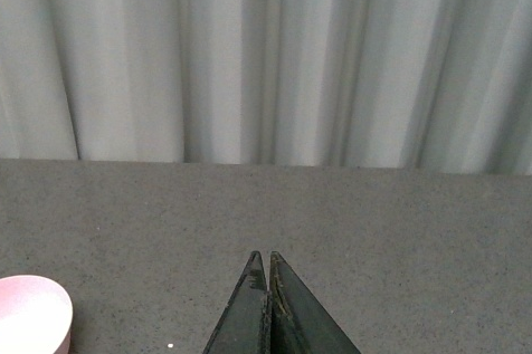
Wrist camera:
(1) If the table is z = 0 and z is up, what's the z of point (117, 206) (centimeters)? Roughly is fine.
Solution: 0
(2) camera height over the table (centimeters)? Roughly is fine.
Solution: 36
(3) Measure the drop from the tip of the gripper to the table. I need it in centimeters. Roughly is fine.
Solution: 29
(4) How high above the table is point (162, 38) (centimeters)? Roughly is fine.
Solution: 20
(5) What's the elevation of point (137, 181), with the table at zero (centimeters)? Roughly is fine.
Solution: 0
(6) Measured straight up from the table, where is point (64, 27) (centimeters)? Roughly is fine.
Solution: 22
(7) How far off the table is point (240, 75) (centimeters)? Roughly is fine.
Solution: 15
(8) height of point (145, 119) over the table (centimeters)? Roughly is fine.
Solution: 8
